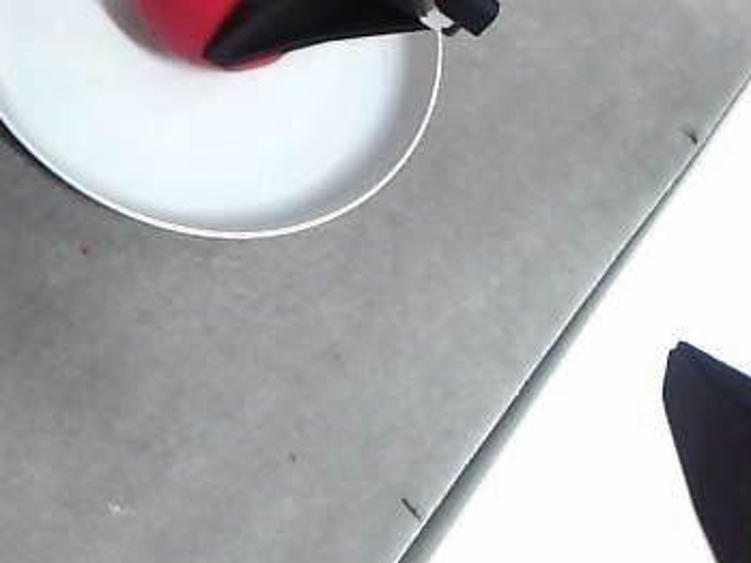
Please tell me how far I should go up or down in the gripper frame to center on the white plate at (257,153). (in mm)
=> 60 down
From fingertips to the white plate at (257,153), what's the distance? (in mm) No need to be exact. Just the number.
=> 238
